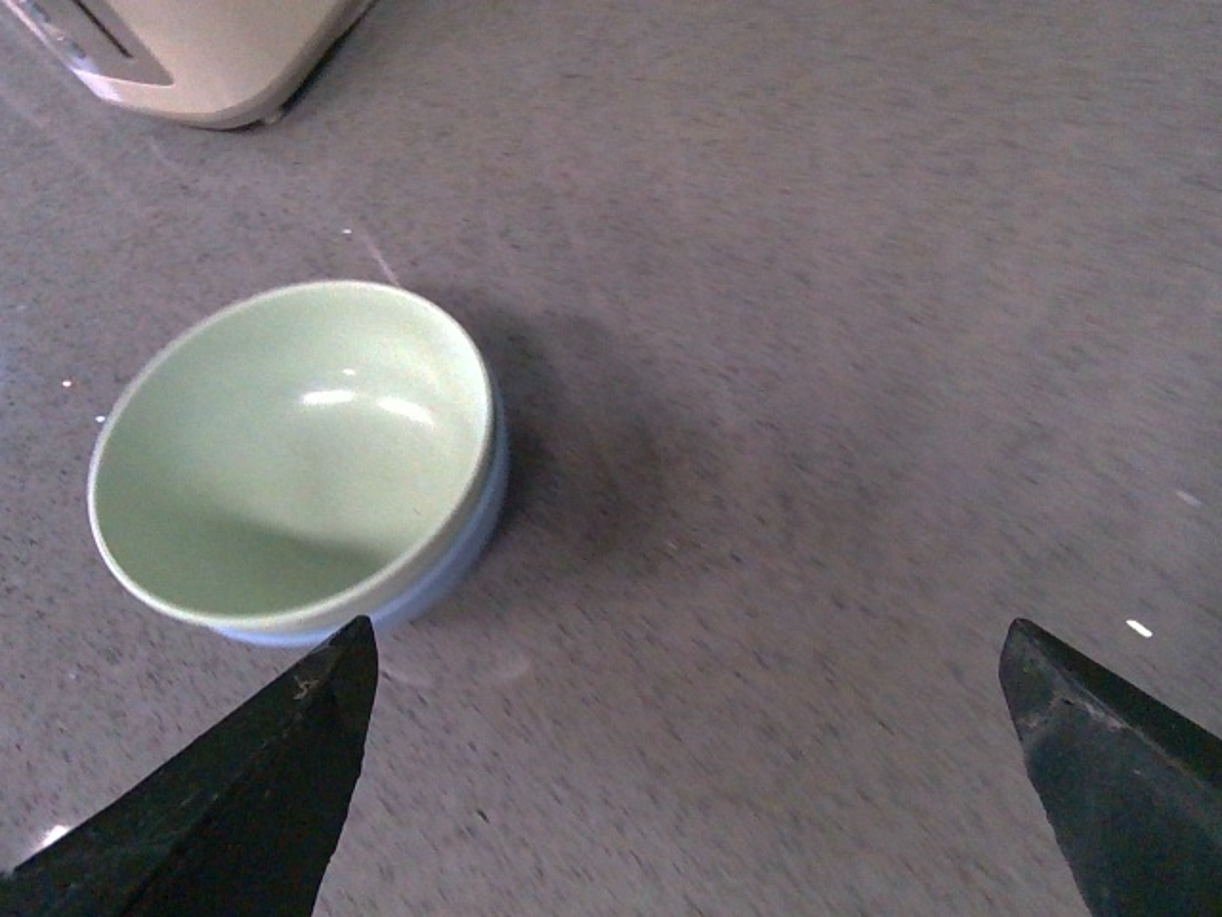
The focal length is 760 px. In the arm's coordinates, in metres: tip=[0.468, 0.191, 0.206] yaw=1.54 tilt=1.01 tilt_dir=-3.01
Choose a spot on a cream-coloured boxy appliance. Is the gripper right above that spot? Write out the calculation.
Cream-coloured boxy appliance: at (193, 62)
Going straight down, the gripper lands at: (754, 767)
Error right in the image: about -0.259 m
Error up in the image: about 0.334 m
Image right, in the arm's axes = (cos(yaw), sin(yaw)) = (cos(1.54), sin(1.54)) = (0.031, 1.000)
Image up, in the arm's axes = (-sin(yaw), cos(yaw)) = (-1.000, 0.031)
Move = error right * image right + error up * image up = -0.259 * (0.031, 1.000) + 0.334 * (-1.000, 0.031) = (-0.342, -0.249) m
New position = tip + move = (0.468, 0.191) + (-0.342, -0.249) = (0.126, -0.058) m
Length of the move = sqrt((-0.342)^2 + (-0.249)^2) = 0.423 m
Lined up (within 0.02 m)? 0.423 >= 0.02, so no
